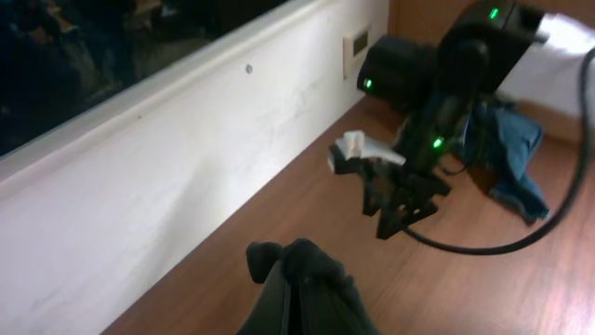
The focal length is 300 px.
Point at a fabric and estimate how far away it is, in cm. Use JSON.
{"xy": [509, 133], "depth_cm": 74.1}
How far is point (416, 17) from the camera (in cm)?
89.9
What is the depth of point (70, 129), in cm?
44.9
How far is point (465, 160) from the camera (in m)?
0.815
